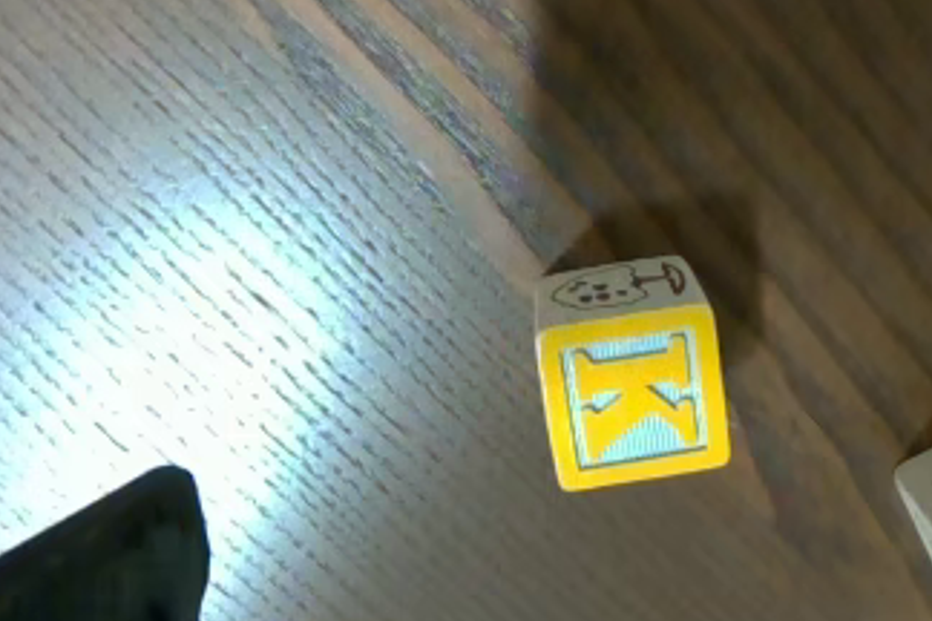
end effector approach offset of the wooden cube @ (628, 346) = 2 in
